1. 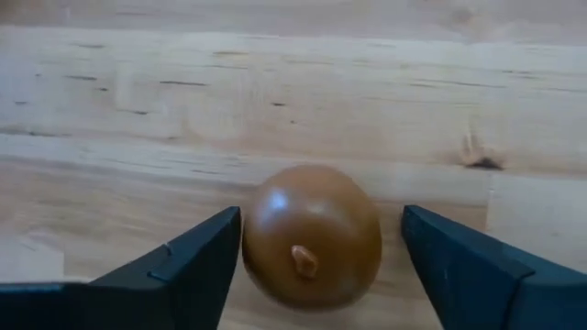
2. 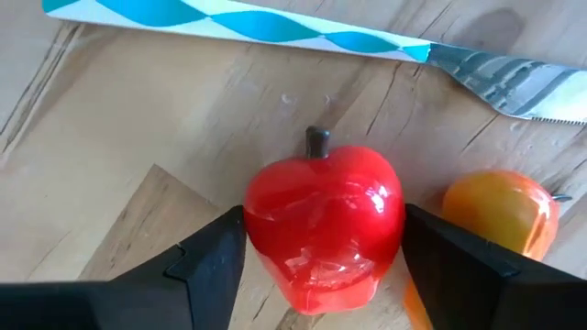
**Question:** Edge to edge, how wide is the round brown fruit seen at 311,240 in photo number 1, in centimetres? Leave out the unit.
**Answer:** 4.3

